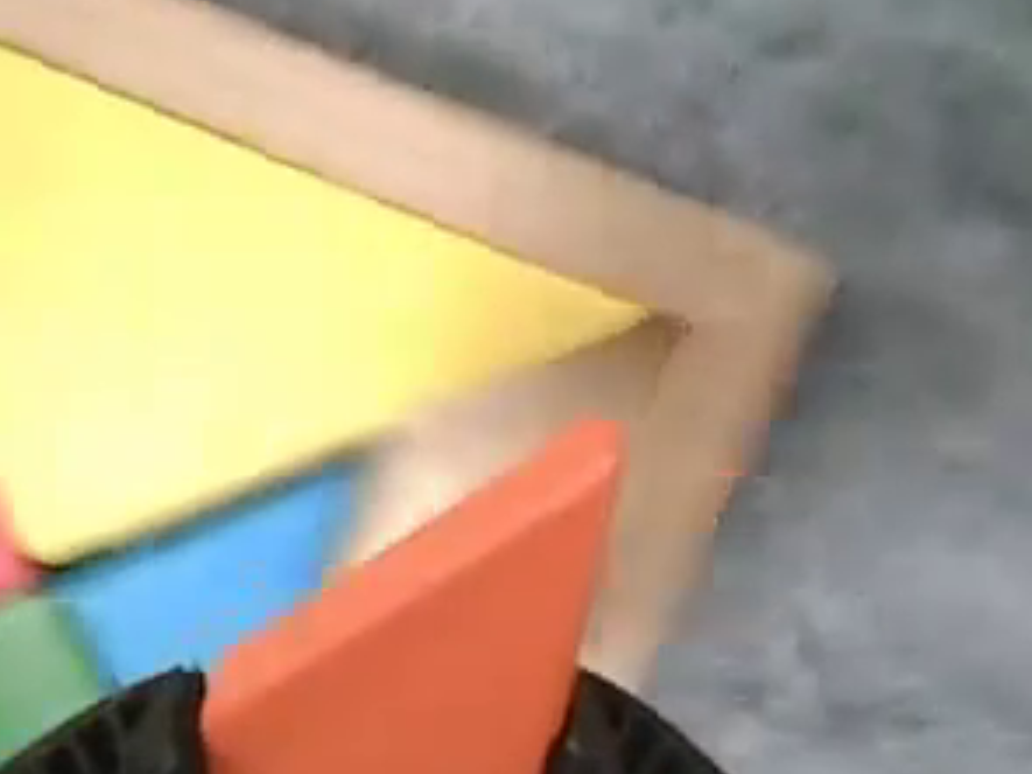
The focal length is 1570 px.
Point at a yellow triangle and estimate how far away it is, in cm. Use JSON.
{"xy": [148, 316], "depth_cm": 16.1}
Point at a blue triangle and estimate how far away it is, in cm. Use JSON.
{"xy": [180, 597], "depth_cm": 17.0}
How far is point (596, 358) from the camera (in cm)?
15.7
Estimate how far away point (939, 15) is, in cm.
15.3
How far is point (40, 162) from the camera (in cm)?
15.7
